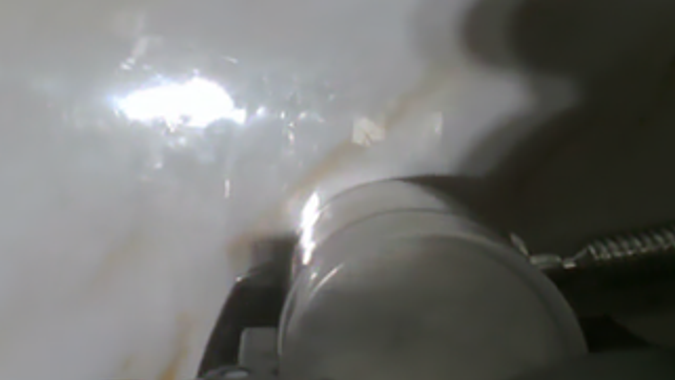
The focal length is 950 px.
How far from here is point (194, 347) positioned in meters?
0.283

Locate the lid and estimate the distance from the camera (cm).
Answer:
[421, 297], 18.6 cm

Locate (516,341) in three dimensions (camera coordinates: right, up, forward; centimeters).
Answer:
(3.4, -2.8, 18.6)

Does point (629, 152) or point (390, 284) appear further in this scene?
point (629, 152)

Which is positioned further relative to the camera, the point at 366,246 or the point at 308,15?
the point at 308,15

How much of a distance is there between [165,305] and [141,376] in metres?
0.022

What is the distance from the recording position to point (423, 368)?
184mm

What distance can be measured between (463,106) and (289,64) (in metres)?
0.052

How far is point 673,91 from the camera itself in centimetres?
27.9

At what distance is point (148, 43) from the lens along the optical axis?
0.274 metres

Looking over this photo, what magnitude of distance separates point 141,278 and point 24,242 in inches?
1.44

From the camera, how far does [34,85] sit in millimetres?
274

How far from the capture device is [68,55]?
0.896 ft

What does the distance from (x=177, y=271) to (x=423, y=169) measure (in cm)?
7.9

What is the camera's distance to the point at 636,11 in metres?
0.277

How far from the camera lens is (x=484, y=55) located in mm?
277

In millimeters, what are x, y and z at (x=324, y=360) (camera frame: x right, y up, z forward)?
(-3, -32, 184)
